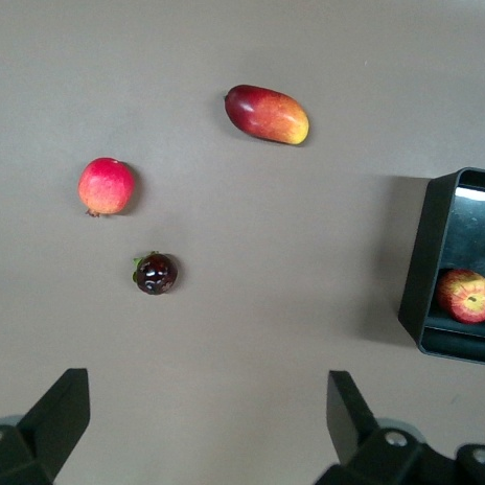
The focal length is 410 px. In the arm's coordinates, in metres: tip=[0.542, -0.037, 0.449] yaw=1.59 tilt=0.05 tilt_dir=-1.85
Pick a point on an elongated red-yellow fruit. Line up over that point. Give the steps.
Elongated red-yellow fruit: at (267, 114)
Going straight down, the gripper lands at: (240, 257)
Offset right in the picture ≈ 0.040 m
Offset up in the picture ≈ 0.197 m
Picture right, in the arm's axes = (cos(yaw), sin(yaw)) = (cos(1.59), sin(1.59)) = (-0.019, 1.000)
Picture up, in the arm's axes = (-sin(yaw), cos(yaw)) = (-1.000, -0.019)
Move = offset right * picture right + offset up * picture up = 0.040 * (-0.019, 1.000) + 0.197 * (-1.000, -0.019) = (-0.198, 0.036) m
New position = tip + move = (0.542, -0.037) + (-0.198, 0.036) = (0.344, -0.001) m
Length of the move = sqrt((-0.198)^2 + 0.036^2) = 0.201 m
Already lined up (within 0.02 m)? 0.201 >= 0.02, so no
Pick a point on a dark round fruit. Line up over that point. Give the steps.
Dark round fruit: at (155, 274)
Going straight down, the gripper lands at: (240, 257)
Offset right in the picture ≈ -0.119 m
Offset up in the picture ≈ -0.018 m
Picture right, in the arm's axes = (cos(yaw), sin(yaw)) = (cos(1.59), sin(1.59)) = (-0.019, 1.000)
Picture up, in the arm's axes = (-sin(yaw), cos(yaw)) = (-1.000, -0.019)
Move = offset right * picture right + offset up * picture up = -0.119 * (-0.019, 1.000) + (-0.018) * (-1.000, -0.019) = (0.020, -0.119) m
New position = tip + move = (0.542, -0.037) + (0.020, -0.119) = (0.562, -0.156) m
Length of the move = sqrt(0.020^2 + (-0.119)^2) = 0.121 m
Already lined up (within 0.02 m)? 0.121 >= 0.02, so no
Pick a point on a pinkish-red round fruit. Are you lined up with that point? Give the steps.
Pinkish-red round fruit: at (106, 186)
Going straight down, the gripper lands at: (240, 257)
Offset right in the picture ≈ -0.178 m
Offset up in the picture ≈ 0.106 m
Picture right, in the arm's axes = (cos(yaw), sin(yaw)) = (cos(1.59), sin(1.59)) = (-0.019, 1.000)
Picture up, in the arm's axes = (-sin(yaw), cos(yaw)) = (-1.000, -0.019)
Move = offset right * picture right + offset up * picture up = -0.178 * (-0.019, 1.000) + 0.106 * (-1.000, -0.019) = (-0.103, -0.180) m
New position = tip + move = (0.542, -0.037) + (-0.103, -0.180) = (0.439, -0.217) m
Length of the move = sqrt((-0.103)^2 + (-0.180)^2) = 0.207 m
Lined up (within 0.02 m)? 0.207 >= 0.02, so no
